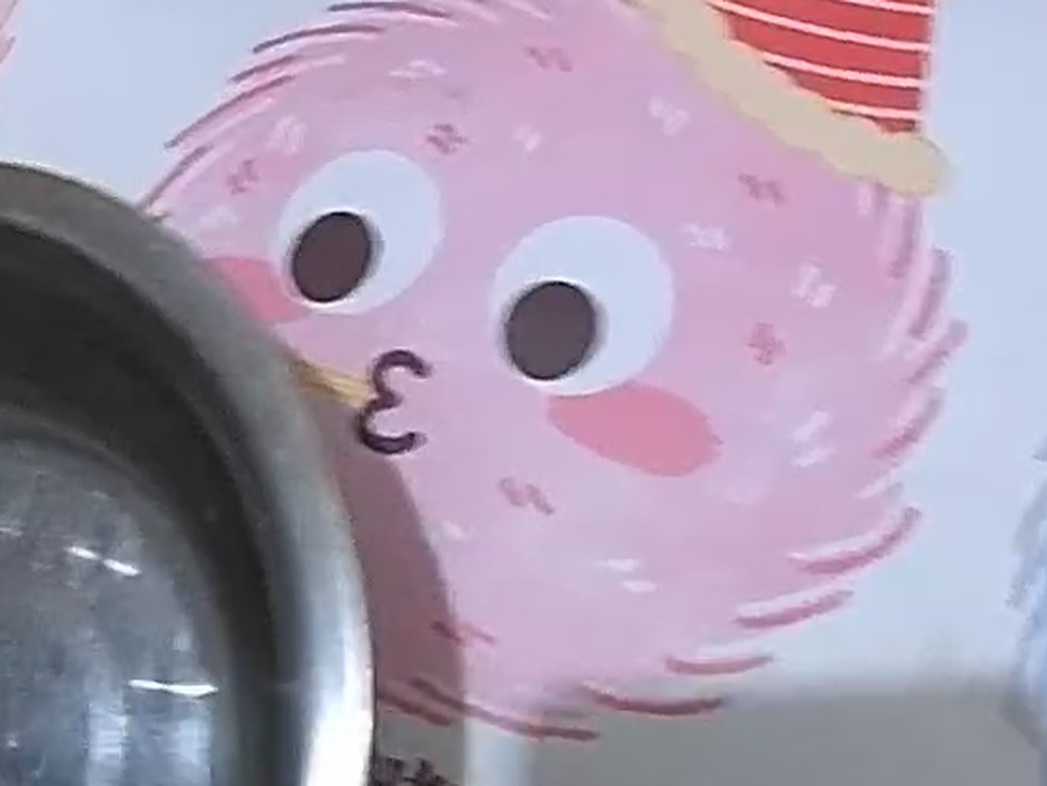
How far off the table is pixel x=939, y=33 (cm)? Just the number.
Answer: 0.0
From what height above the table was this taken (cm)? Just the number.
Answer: 20.0
